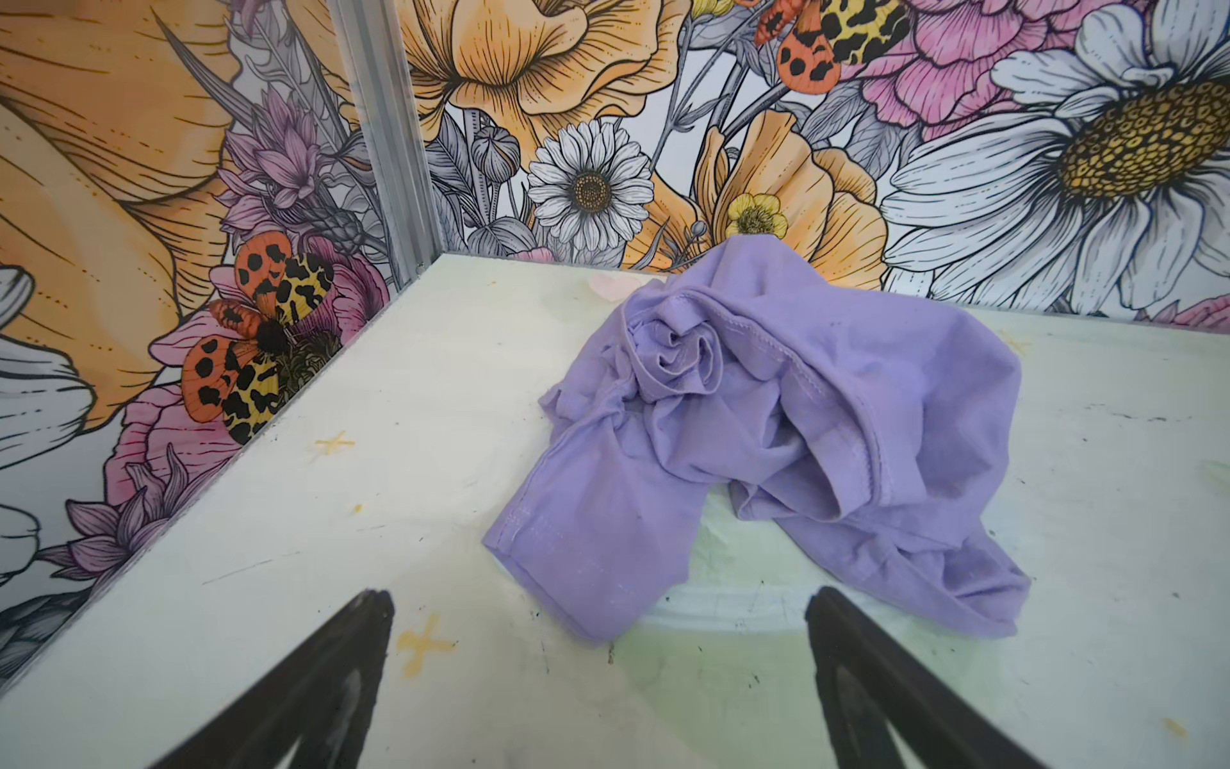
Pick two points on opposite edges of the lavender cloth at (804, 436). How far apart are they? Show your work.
Actual span ≈ 22.2 cm
Edges: (551, 440), (1008, 434)
Span in the image = √((1008 - 551)² + (440 - 434)²) = 457 px
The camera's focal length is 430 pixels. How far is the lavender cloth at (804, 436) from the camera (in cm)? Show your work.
Depth = focal length × actual span / span in the image = 430 × 22.2 / 457 = 20.9 cm
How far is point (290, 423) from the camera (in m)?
0.275
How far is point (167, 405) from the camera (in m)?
0.266
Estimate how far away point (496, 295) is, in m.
0.397
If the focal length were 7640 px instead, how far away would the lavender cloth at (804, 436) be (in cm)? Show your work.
Depth = focal length × actual span / span in the image = 7640 × 22.2 / 457 = 371.1 cm
